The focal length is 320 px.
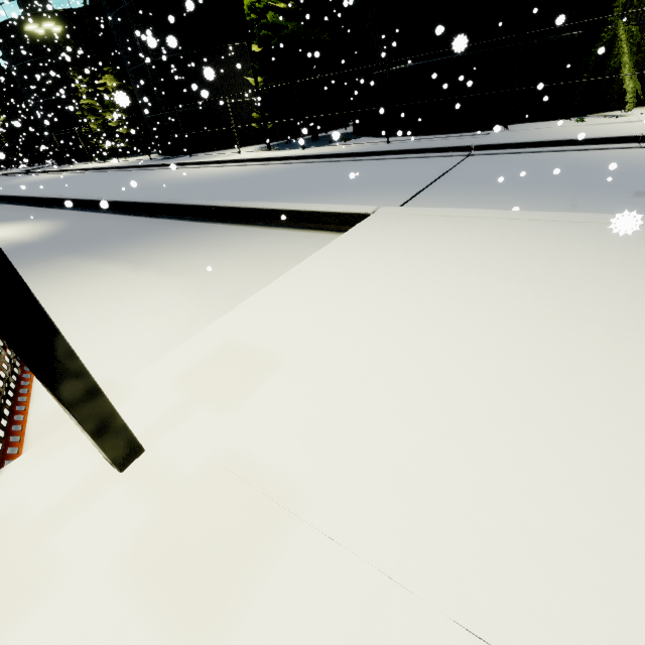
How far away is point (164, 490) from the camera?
191 centimetres

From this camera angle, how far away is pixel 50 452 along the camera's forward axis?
2.25m

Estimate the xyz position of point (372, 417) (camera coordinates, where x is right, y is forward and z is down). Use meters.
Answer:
(0.33, 2.15, 0.63)

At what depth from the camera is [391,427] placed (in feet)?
6.75

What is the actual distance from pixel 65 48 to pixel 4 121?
18515mm

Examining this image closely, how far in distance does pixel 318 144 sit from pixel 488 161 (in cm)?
1245

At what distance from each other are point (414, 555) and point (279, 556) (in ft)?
2.07

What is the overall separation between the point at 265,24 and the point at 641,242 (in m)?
20.6

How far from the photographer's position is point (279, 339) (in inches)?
120

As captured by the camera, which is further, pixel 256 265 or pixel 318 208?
pixel 318 208

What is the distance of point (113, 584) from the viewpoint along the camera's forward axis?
1.54 m

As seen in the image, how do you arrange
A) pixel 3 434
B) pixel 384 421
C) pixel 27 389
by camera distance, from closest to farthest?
pixel 384 421, pixel 3 434, pixel 27 389

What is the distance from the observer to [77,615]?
4.77 feet

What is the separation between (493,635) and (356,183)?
32.2 feet

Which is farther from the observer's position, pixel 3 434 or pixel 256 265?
pixel 256 265

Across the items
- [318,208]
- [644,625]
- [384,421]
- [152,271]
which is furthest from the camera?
[318,208]

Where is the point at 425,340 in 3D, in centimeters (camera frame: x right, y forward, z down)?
(88, 273, 15)

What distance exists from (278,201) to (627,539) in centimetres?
905

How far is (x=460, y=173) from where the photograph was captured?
29.2 feet

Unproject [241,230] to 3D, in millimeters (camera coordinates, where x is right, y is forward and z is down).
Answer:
(-1957, 7781, -2225)

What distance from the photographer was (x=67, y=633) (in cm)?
140

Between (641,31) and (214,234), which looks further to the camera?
(641,31)

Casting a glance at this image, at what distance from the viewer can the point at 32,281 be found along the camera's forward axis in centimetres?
575
